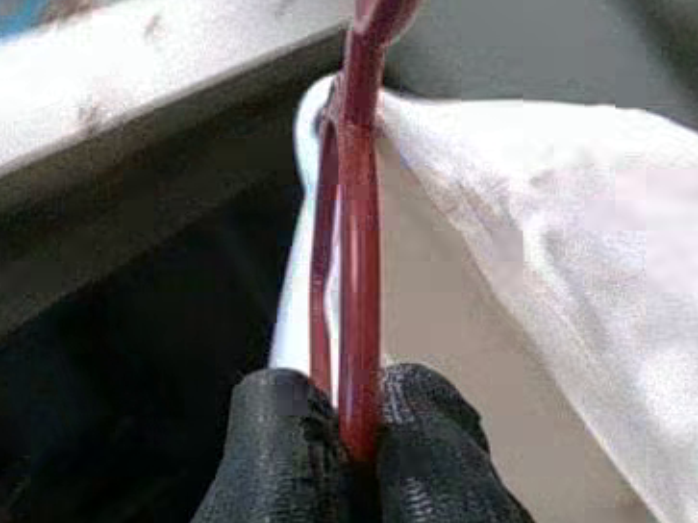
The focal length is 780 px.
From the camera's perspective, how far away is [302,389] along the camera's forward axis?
8.4cm

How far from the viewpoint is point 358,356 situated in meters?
0.082

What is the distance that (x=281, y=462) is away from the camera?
0.069 meters

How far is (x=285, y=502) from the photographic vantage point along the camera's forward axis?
0.210 ft

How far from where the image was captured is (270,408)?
78mm
